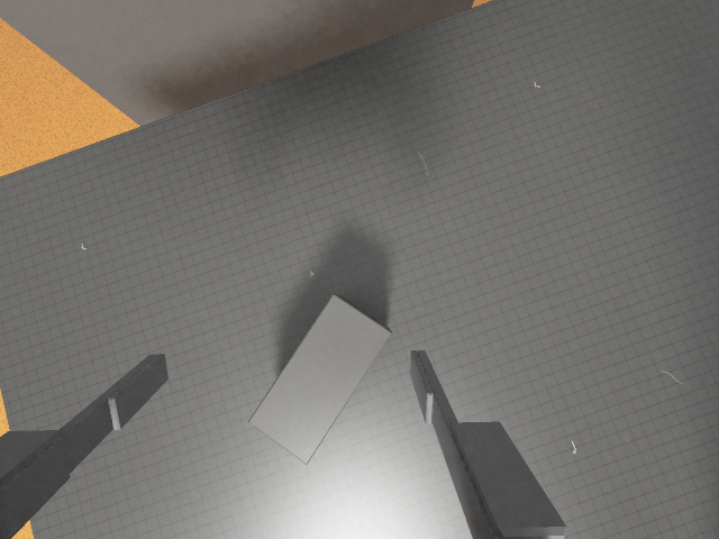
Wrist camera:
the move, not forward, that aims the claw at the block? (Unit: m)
right 0.008, down 0.035
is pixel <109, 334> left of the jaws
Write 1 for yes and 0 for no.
1
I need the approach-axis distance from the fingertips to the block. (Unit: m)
0.046
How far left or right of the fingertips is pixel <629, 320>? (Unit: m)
right 0.235
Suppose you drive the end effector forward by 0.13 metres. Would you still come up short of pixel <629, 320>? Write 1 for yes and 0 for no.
0
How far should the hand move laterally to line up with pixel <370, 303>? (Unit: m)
right 0.041
